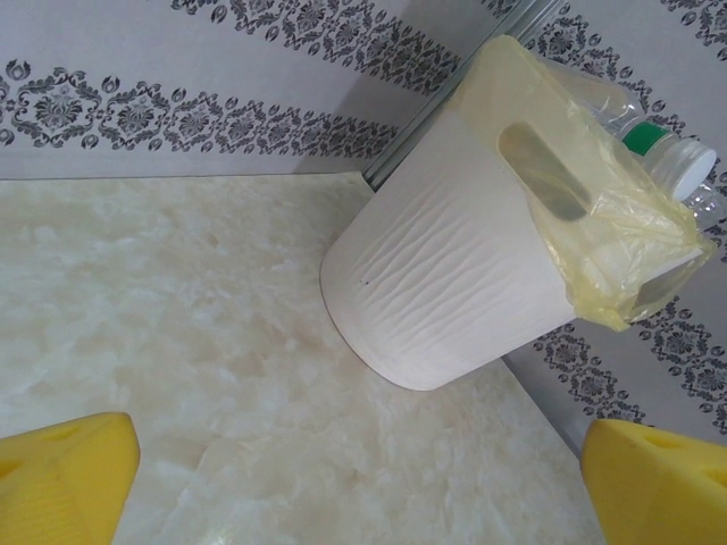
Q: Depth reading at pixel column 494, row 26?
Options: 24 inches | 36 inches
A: 24 inches
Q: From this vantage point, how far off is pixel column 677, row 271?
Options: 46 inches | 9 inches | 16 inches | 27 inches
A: 16 inches
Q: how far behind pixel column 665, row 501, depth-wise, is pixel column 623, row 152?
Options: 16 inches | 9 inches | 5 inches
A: 9 inches
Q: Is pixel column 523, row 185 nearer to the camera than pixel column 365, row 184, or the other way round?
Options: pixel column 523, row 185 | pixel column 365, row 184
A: pixel column 523, row 185
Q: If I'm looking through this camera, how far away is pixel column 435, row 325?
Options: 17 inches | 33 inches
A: 17 inches
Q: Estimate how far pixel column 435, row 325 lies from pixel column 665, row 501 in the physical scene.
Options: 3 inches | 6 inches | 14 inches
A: 14 inches
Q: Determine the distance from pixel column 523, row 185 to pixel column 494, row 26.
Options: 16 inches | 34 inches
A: 16 inches
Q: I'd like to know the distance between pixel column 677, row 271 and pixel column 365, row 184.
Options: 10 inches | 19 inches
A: 19 inches
